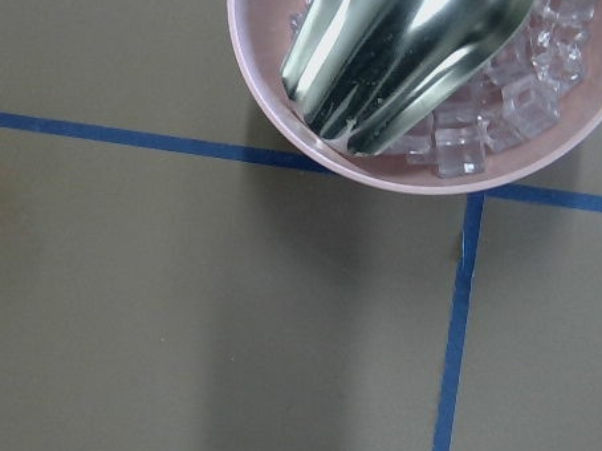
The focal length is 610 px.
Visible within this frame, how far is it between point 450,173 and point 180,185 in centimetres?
17.4

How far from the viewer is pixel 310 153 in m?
0.290

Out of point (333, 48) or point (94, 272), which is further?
point (94, 272)

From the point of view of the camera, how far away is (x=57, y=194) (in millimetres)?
412

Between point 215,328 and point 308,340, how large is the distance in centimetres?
5.9

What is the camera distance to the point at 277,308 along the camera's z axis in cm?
38.9

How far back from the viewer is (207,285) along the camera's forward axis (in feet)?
1.298

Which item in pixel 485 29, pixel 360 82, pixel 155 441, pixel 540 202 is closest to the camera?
pixel 485 29

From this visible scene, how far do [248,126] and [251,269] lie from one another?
0.092 metres

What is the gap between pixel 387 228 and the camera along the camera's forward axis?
1.253 ft

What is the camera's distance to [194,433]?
39.2cm

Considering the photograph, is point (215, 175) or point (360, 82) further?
point (215, 175)

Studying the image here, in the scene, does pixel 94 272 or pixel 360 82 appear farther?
pixel 94 272

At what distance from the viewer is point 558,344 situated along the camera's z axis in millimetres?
365

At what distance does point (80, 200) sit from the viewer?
0.410 meters

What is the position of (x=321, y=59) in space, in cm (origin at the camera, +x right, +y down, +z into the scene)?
(1.1, -8.7, 31.6)

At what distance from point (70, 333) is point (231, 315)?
10.6cm

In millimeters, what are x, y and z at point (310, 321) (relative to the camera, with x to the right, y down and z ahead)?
(6, 60, 386)

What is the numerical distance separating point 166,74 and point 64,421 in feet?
0.764

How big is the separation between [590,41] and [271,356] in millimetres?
259

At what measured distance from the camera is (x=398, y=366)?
0.377m

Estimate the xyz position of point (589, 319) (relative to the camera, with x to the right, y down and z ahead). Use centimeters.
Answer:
(17.2, 5.6, 36.4)

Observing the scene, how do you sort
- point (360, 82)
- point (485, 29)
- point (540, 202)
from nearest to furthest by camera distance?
1. point (485, 29)
2. point (360, 82)
3. point (540, 202)
